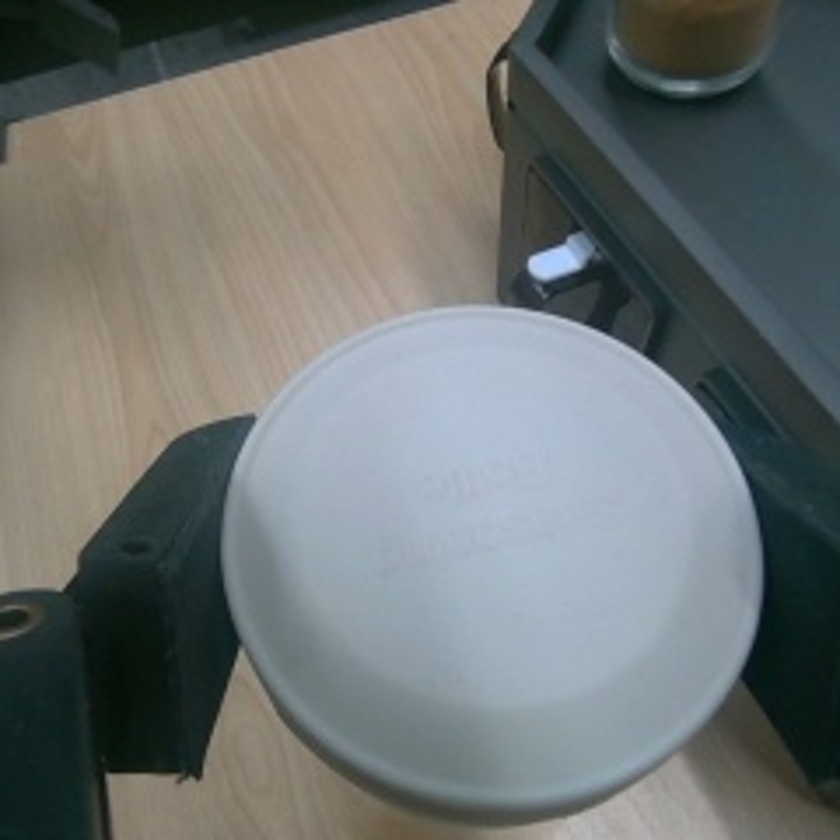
What's the grasp width for the lid? No need to be exact.
Answer: 6 cm
